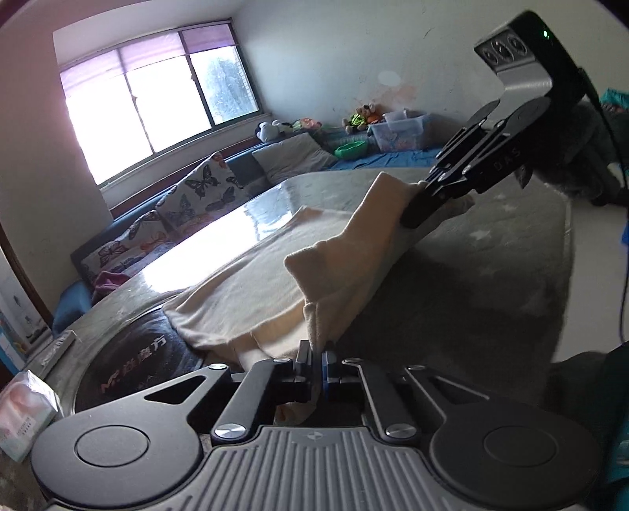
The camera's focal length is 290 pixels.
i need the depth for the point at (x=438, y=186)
Roughly 18.2 cm from the viewpoint.

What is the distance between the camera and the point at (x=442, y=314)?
Roughly 21.1 cm from the viewpoint.

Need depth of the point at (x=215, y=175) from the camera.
Roughly 184.4 cm from the viewpoint.

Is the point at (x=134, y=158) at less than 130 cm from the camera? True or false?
False

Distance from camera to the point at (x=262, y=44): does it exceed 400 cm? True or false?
False

